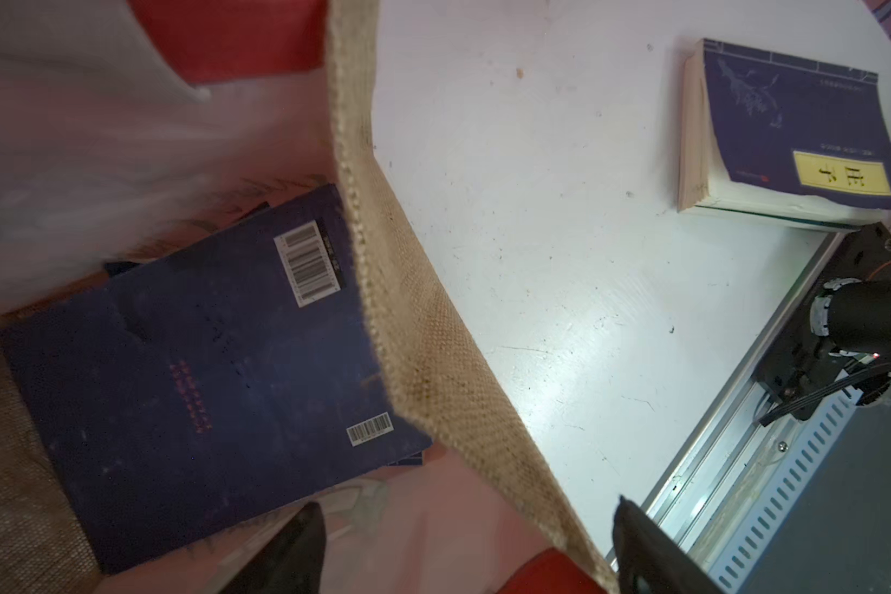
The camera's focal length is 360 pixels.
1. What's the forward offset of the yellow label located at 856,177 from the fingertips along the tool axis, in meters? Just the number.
0.266
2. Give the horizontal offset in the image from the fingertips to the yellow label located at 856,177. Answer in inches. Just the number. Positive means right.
13.2
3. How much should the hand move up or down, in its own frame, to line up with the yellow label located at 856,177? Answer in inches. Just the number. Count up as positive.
1.9
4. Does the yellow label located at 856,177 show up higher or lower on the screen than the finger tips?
higher
